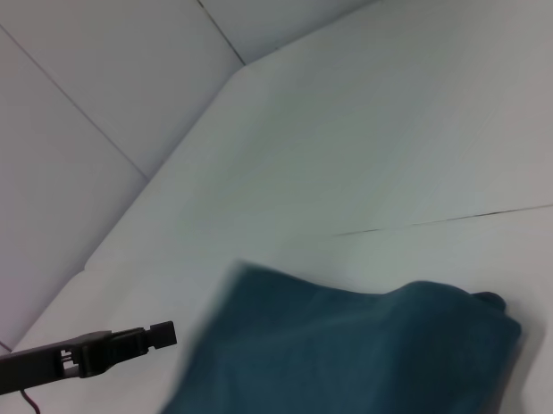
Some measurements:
From the camera's viewpoint, the farther of the blue shirt at (347, 350) and point (47, 305) is point (47, 305).
Measured from the camera, point (113, 144) is 1.00 metres away.
The distance separating the blue shirt at (347, 350) and point (113, 144) is roughly 0.73 metres.
The distance from point (47, 305) to point (361, 57) is 0.63 metres.
Going straight from point (88, 293) to point (141, 250) covers 0.10 metres.
